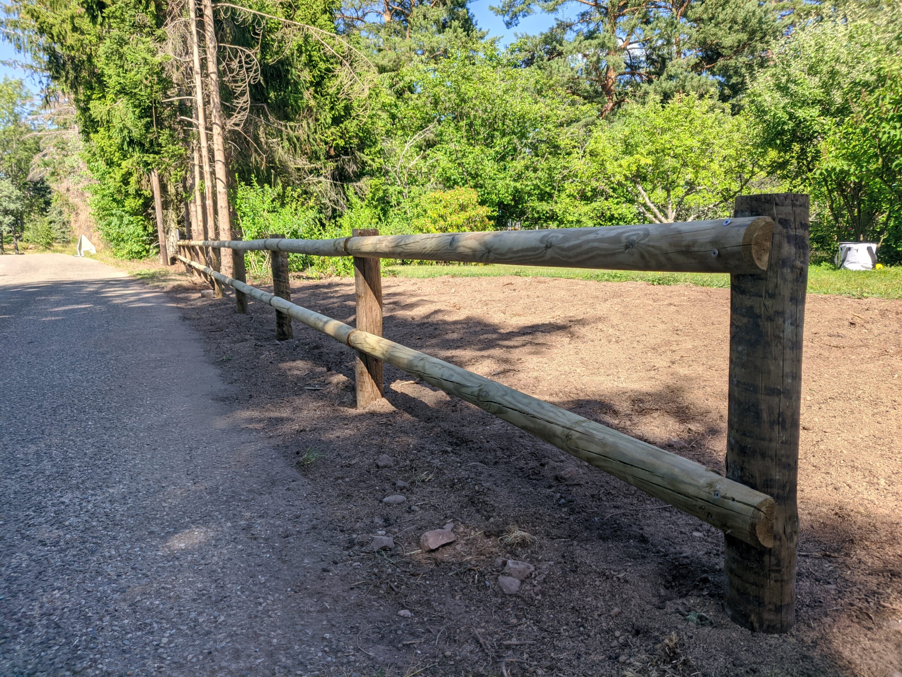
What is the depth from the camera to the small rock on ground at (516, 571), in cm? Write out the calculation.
Opposite edges: (506, 561), (532, 571)
True size parallel to the image plane: about 10.0 cm
Size in the image = sqrt((532 - 506)^2 + (571 - 561)^2) = 28 px
Focal length: about 570 px
Distance = focal length * true size / size in the image = 570 * 10.0 / 28 = 203.6 cm
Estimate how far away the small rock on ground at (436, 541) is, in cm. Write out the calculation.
Opposite edges: (420, 544), (455, 535)
True size parallel to the image plane: about 14.5 cm
Size in the image = sqrt((455 - 420)^2 + (544 - 535)^2) = 36 px
Distance = focal length * true size / size in the image = 570 * 14.5 / 36 = 229.6 cm
